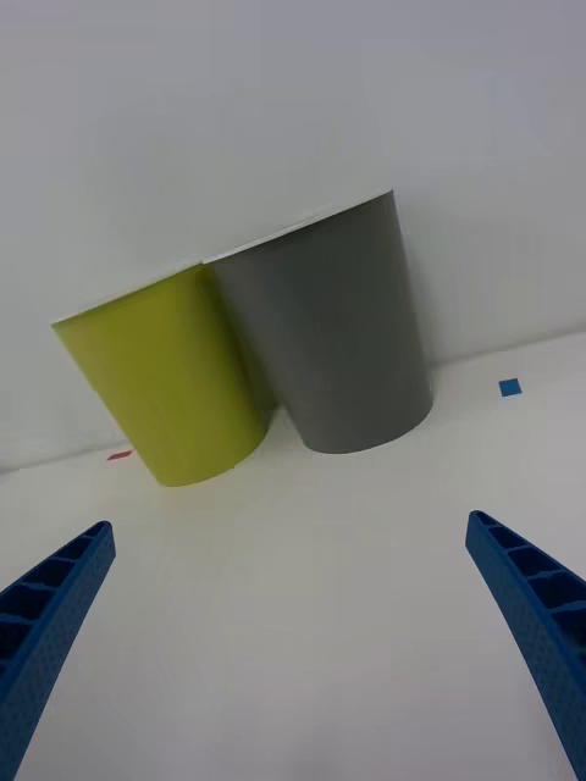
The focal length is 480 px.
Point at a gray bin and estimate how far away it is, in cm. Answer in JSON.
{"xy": [336, 323], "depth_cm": 43.3}
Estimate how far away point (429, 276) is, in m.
0.57
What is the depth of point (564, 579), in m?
0.12
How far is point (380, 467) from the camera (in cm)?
44.9
